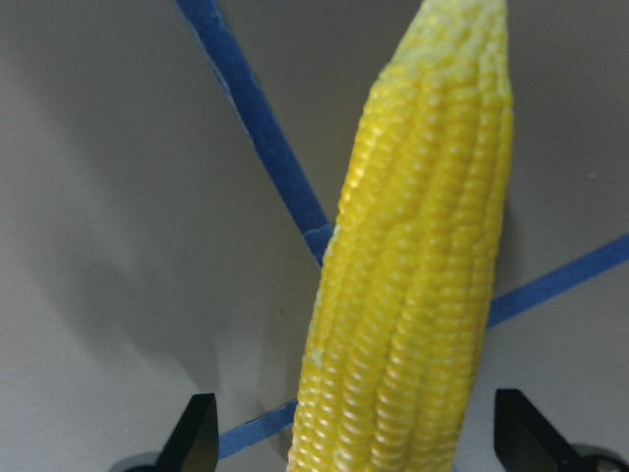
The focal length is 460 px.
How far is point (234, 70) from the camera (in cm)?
13.5
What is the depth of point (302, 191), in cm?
14.7
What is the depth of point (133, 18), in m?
0.13
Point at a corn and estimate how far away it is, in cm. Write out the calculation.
Pixel: (412, 295)
Edges: (335, 223), (496, 255)
Apparent size = sqrt((496 - 335)**2 + (255 - 223)**2) = 164 px
Actual size ~ 4.4 cm
Distance from the camera = focal length * actual size / apparent size = 460 * 4.4 / 164 = 12.3 cm
